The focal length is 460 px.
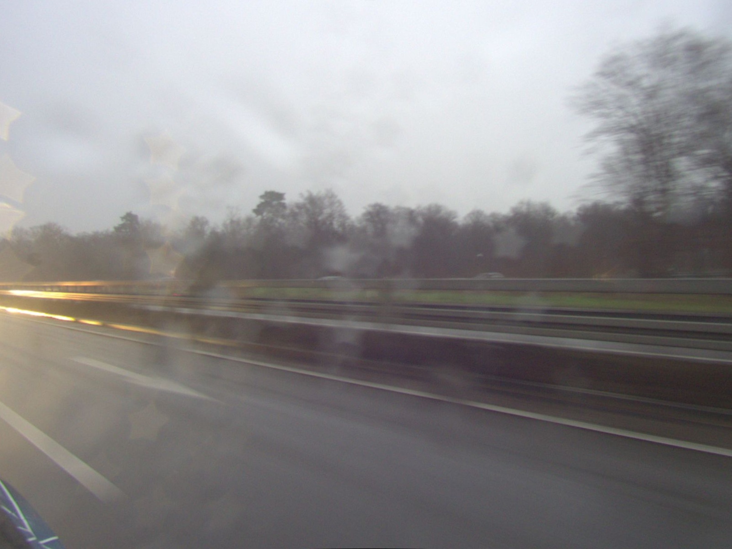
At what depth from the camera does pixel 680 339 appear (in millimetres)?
5440

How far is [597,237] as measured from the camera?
630cm

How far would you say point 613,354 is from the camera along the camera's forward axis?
6965 millimetres

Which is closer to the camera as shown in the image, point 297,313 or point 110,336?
point 297,313

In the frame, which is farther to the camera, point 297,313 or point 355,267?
point 355,267

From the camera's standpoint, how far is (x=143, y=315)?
1679cm

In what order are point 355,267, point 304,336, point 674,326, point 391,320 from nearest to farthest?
point 674,326 → point 391,320 → point 304,336 → point 355,267

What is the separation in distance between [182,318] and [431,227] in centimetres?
6221

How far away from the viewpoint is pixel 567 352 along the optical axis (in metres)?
7.16

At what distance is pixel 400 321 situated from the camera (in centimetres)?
822

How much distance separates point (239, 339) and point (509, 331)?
607 centimetres

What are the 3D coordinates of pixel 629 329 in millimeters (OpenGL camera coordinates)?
(3424, -697, -5873)

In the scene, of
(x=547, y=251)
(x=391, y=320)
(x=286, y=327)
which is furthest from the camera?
(x=286, y=327)

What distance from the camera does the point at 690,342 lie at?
17.6 feet

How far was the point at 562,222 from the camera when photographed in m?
6.53

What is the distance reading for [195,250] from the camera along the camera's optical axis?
7921 centimetres

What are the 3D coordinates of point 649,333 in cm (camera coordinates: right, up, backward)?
(358, -72, -571)

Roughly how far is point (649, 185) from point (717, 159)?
5858 mm

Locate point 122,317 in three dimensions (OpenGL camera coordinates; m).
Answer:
(-8.85, -1.50, -16.74)

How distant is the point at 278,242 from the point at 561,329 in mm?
69846

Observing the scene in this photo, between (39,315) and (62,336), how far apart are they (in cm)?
984

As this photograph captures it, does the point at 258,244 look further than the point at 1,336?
Yes

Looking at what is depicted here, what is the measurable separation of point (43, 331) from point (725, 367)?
1687cm
